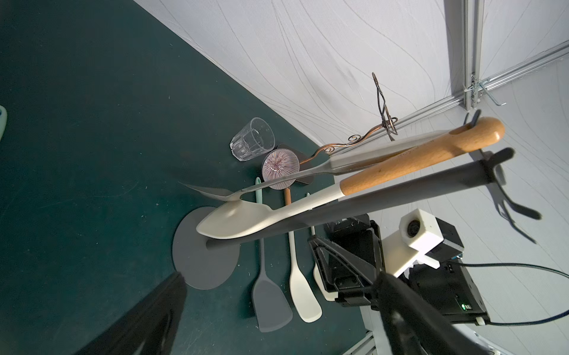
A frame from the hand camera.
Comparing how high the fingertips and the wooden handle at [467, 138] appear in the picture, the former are lower.
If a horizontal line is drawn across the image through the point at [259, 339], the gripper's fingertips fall above it.
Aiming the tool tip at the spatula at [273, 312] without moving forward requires 1.6 cm left and 33.7 cm down.
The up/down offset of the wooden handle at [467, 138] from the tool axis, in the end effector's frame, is 4.3 cm up.
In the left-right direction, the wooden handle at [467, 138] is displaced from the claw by 13.5 cm right.
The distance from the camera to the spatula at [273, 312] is 40.7 cm.
